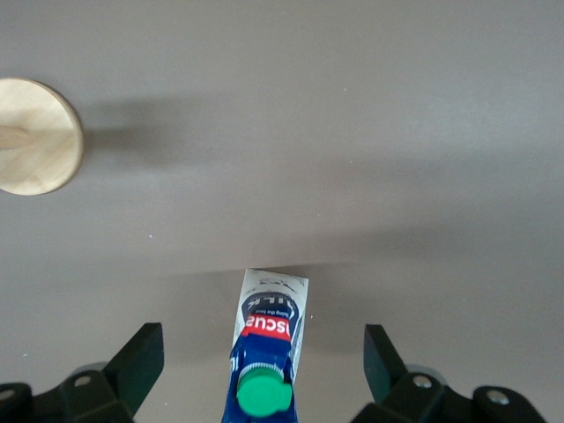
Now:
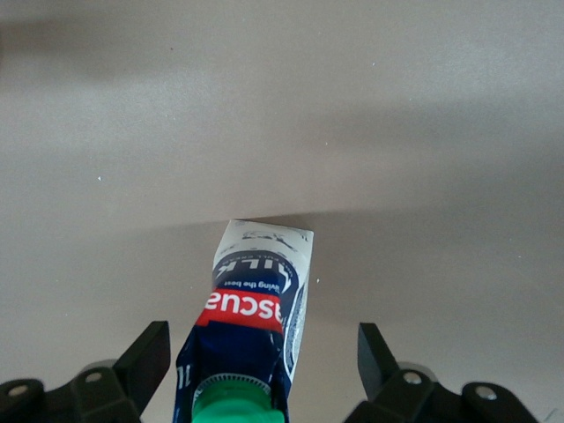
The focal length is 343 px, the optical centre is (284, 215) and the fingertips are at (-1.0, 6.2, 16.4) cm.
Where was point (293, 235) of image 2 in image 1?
[294, 281]
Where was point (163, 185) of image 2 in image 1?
[197, 241]
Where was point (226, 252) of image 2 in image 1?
[250, 293]
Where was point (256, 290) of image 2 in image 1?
[274, 315]
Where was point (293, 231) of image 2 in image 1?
[294, 278]
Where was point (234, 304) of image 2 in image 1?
[262, 323]
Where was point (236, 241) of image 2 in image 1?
[256, 285]
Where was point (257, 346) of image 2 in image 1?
[276, 348]
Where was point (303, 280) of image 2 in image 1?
[301, 314]
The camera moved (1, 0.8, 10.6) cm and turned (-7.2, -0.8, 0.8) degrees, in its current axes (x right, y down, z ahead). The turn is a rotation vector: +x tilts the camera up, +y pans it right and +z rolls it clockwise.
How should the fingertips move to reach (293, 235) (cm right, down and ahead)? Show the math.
Match in image 1: (294, 281)
Lens distortion: small
Corrected for the turn = (294, 281) rotated by (7.2, 0.8, -0.8) degrees = (299, 237)
Shift in x = 299 - 293 = 6 px, too small to triangulate
Estimated depth ≈ 26.8 cm
Right of the camera = (x - centre x) × depth / focal length = (293 - 284) × 26.8 / 343 = 0.7 cm
Down from the camera = (y - centre y) × depth / focal length = (235 - 215) × 26.8 / 343 = 1.6 cm
Offset = (right, down, depth) - fingertips = (0.7, 1.6, 26.8) - (-1.0, 6.2, 16.4) = (1.7, -4.6, 10.4) cm
Would the fingertips close on that exact spot? no
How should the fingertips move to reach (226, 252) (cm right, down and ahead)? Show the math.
Match in image 1: (250, 293)
Lens distortion: small
Corrected for the turn = (250, 293) rotated by (7.2, 0.8, -0.8) degrees = (256, 249)
Shift in x = 256 - 226 = 30 px
Pixels from centre = 256 - 284 = -28 px
Depth = (focal length × move right - pixels from centre × move ahead) / shift = (343 × 1 - (-28) × 10.6) / 30 = (343 - (-296.8)) / 30 = 639.8 / 30 = 21.3 cm
Right of the camera = (x - centre x) × depth / focal length = (226 - 284) × 21.3 / 343 = -3.6 cm
Down from the camera = (y - centre y) × depth / focal length = (252 - 215) × 21.3 / 343 = 2.3 cm
Offset = (right, down, depth) - fingertips = (-3.6, 2.3, 21.3) - (-1.0, 6.2, 16.4) = (-2.6, -3.9, 4.9) cm
Would the fingertips close on that exact spot? no
